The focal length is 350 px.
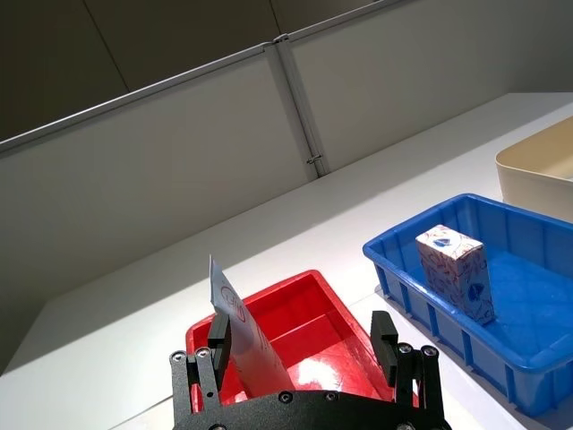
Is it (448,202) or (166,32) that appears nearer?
(448,202)

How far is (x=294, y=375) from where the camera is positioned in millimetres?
395

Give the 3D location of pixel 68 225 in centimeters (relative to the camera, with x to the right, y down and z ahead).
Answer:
(-49.0, 1.7, 78.9)

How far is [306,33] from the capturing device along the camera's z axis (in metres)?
0.770

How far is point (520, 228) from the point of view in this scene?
1.350ft

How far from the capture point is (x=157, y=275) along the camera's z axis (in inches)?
28.95

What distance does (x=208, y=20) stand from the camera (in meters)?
1.299

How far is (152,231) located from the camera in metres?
0.851

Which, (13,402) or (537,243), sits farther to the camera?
(13,402)

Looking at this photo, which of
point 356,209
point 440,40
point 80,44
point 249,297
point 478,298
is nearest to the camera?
point 478,298

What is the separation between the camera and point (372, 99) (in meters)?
0.876

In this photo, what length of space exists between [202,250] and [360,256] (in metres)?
0.360

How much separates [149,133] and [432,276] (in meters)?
0.642

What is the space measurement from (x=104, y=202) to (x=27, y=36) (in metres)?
0.872

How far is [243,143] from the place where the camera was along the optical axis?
2.726 feet

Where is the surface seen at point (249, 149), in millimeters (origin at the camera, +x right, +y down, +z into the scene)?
(-86, -163, 841)

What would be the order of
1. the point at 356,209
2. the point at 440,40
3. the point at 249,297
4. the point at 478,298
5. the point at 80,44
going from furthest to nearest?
the point at 80,44 → the point at 440,40 → the point at 356,209 → the point at 249,297 → the point at 478,298

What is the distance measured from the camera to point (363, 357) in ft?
1.147

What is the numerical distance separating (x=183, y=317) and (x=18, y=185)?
472 millimetres

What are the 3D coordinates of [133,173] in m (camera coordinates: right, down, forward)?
(-0.339, -0.099, 0.785)

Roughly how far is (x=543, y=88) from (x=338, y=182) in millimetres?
729

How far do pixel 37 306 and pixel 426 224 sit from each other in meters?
0.898

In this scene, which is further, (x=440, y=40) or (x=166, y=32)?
(x=166, y=32)
